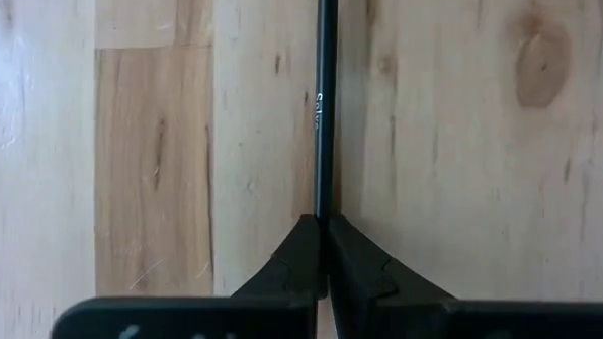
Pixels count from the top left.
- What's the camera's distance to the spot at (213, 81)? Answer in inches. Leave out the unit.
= 4.5
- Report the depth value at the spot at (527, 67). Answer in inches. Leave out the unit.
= 4.3
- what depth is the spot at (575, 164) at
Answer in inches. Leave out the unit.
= 4.2
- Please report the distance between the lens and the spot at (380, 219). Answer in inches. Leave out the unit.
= 4.3
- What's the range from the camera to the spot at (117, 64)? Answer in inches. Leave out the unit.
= 4.6
